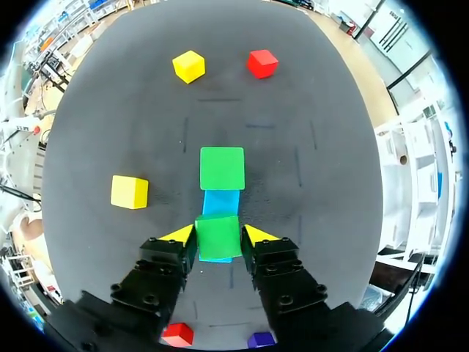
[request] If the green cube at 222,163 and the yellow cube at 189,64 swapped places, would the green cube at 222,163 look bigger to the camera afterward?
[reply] no
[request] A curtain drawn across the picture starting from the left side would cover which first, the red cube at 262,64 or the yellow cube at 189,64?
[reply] the yellow cube
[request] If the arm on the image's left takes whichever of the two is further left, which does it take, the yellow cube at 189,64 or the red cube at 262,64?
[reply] the yellow cube
